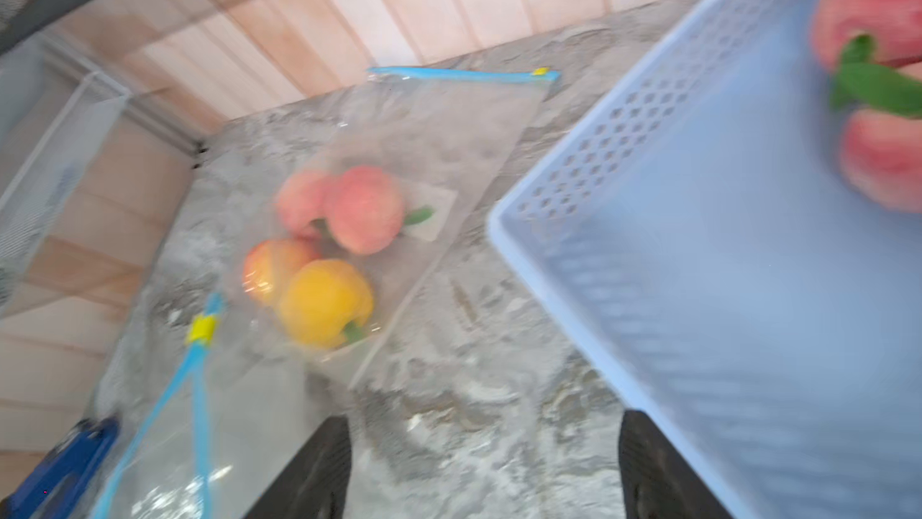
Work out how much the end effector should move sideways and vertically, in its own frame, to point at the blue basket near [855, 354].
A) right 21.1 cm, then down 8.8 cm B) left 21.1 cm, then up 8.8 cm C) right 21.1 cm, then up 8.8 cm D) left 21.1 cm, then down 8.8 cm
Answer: A) right 21.1 cm, then down 8.8 cm
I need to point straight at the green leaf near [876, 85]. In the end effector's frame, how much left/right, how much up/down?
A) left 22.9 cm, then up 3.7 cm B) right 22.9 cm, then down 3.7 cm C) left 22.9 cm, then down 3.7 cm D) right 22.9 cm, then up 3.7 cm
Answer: D) right 22.9 cm, then up 3.7 cm
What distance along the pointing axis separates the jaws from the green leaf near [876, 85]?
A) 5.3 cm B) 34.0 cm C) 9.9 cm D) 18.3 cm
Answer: D) 18.3 cm
